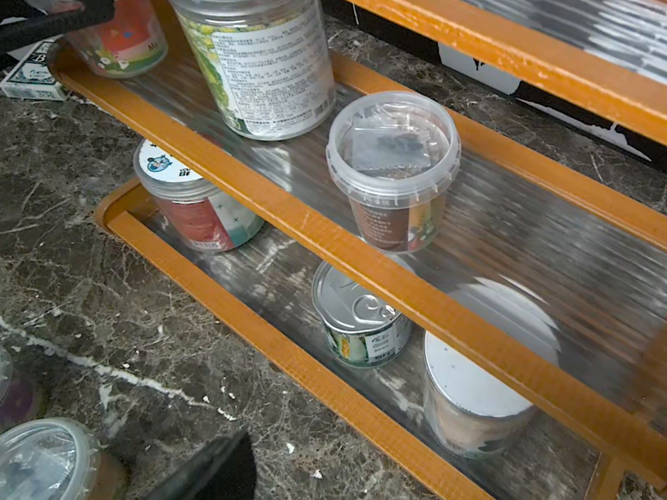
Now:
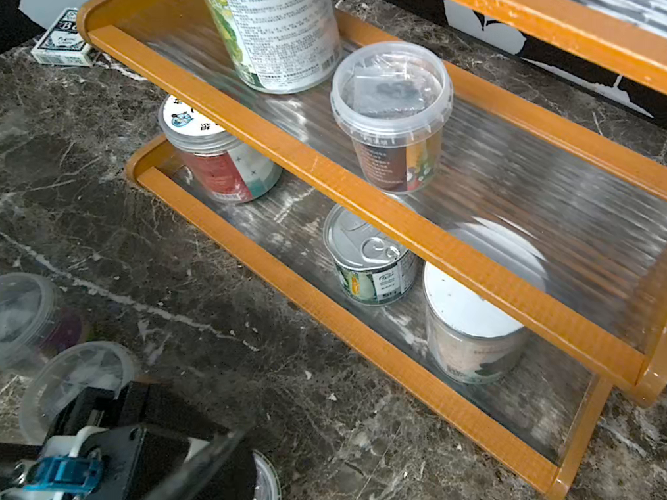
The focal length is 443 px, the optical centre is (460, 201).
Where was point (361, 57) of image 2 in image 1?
[360, 107]
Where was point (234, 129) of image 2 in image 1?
[217, 180]
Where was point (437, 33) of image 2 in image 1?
[431, 72]
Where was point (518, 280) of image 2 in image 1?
[533, 355]
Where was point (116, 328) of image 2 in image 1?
[73, 395]
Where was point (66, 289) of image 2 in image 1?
[18, 349]
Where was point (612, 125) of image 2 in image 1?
[610, 169]
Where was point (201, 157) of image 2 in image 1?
[179, 204]
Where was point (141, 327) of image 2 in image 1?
[102, 393]
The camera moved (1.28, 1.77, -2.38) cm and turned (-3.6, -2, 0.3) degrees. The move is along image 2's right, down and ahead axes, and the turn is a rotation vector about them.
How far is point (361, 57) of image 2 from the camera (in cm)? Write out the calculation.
In image 1: (360, 107)
Lens distortion: small, but non-square pixels can throw off triangulation
Estimated depth ≈ 26.0 cm
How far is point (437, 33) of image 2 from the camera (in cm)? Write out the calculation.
In image 1: (431, 72)
Lens distortion: small, but non-square pixels can throw off triangulation
Estimated depth ≈ 63.8 cm
